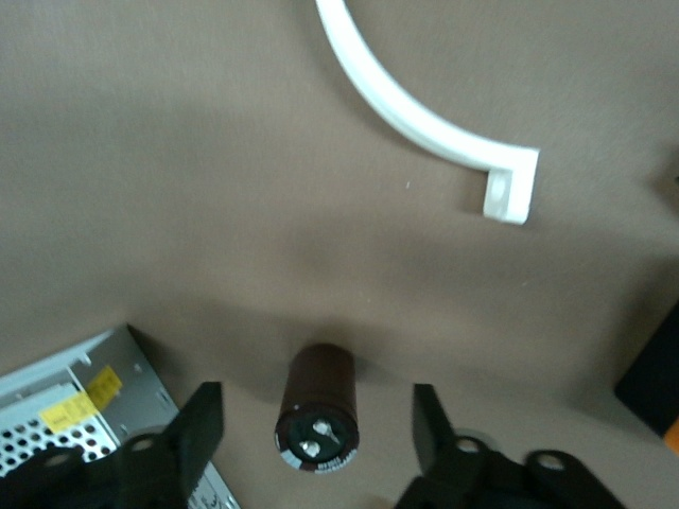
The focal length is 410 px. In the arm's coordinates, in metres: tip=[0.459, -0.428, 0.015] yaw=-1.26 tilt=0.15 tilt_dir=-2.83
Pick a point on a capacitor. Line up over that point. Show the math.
Capacitor: pixel (316, 426)
Spot straight below the gripper: (317, 414)
Gap right in the picture ≈ 0.002 m
Gap up in the picture ≈ 0.012 m, ignoring height (the point only appears below the landing spot because of the viewpoint)
Picture right, in the arm's axes = (cos(yaw), sin(yaw)) = (cos(-1.26), sin(-1.26)) = (0.306, -0.952)
Picture up, in the arm's axes = (-sin(yaw), cos(yaw)) = (0.952, 0.306)
Move = gap right × picture right + gap up × picture up = 0.002 × (0.306, -0.952) + 0.012 × (0.952, 0.306) = (0.012, 0.002) m
Goal = tip + move = (0.459, -0.428) + (0.012, 0.002) = (0.471, -0.426) m
Length of the move = √(0.012² + 0.002²) = 0.012 m
Lined up already (within 0.02 m)? 0.012 < 0.02, so yes
